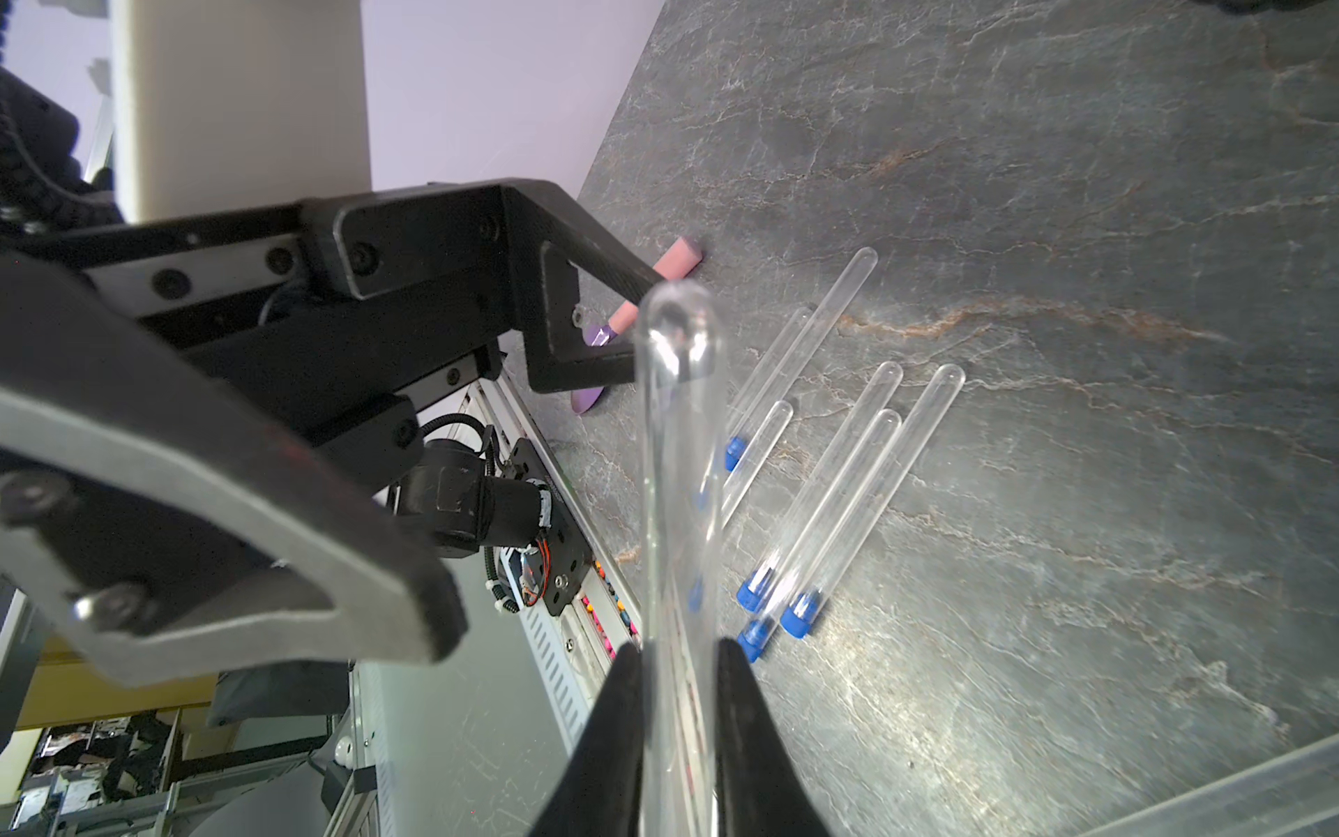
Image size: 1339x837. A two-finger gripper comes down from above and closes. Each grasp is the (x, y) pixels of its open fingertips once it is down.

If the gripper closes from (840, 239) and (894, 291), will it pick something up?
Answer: Yes

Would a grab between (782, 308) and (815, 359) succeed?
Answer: No

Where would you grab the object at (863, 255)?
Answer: [[815, 275], [854, 324]]

